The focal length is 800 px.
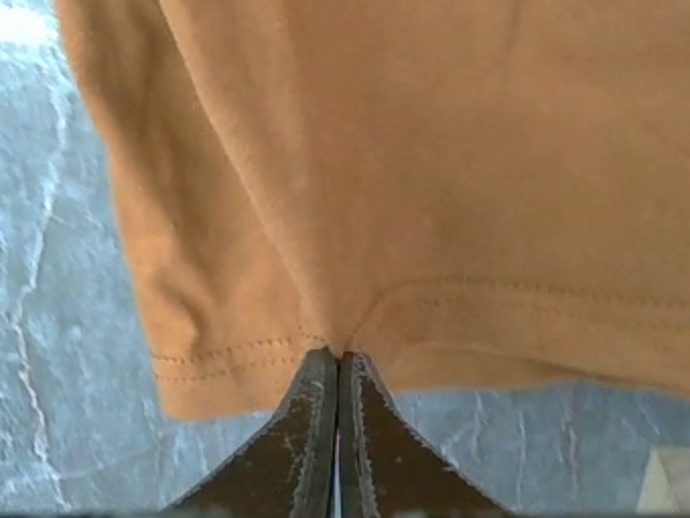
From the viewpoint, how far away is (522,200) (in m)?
0.169

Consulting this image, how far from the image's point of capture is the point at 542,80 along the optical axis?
15.9cm

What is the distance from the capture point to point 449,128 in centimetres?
16.4

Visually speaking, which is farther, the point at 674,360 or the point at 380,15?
the point at 674,360

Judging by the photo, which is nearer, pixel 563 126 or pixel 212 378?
pixel 563 126

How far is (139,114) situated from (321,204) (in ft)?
0.141

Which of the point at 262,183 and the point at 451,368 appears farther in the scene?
the point at 451,368

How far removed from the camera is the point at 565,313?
177 mm

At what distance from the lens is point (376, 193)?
169 millimetres

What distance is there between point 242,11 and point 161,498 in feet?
0.431

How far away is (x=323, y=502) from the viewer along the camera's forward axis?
0.082 metres

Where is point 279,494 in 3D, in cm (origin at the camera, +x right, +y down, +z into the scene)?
(-0.7, 2.4, 8.2)

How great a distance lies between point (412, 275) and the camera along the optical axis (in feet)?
0.574

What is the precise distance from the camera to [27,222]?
0.610 feet

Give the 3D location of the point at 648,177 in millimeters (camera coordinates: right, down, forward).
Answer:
(63, -17, 165)

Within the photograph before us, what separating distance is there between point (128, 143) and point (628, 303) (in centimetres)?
11.4

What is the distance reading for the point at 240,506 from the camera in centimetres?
7.9

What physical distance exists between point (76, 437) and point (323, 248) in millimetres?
92

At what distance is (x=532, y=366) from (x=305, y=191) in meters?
0.068

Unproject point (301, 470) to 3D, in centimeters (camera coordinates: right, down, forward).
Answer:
(-0.5, 2.4, 8.9)

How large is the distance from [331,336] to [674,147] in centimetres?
8.2
